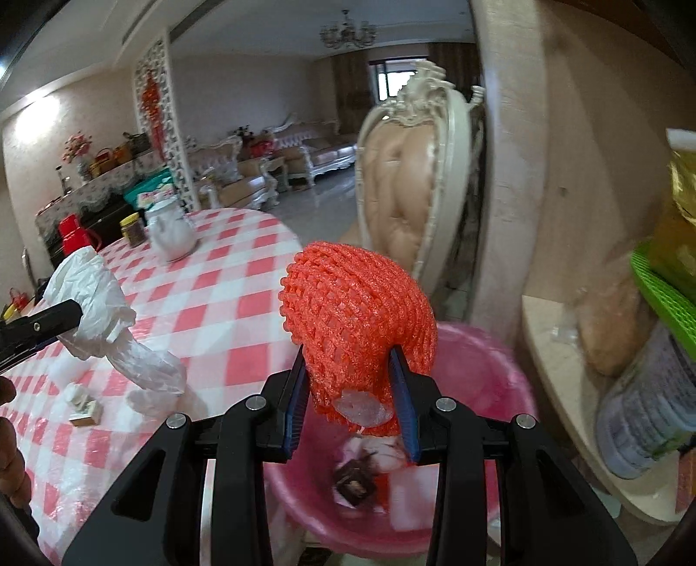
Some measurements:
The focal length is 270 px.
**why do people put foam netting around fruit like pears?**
to keep it from bruising

**Camera-to-surface at <371, 89> range? No need to be exact.**
approximately 428 cm

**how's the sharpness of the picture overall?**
a bit soft and grainy

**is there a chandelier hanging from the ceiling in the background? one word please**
yes

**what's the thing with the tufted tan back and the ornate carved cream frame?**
it's a fancy high-backed chair.

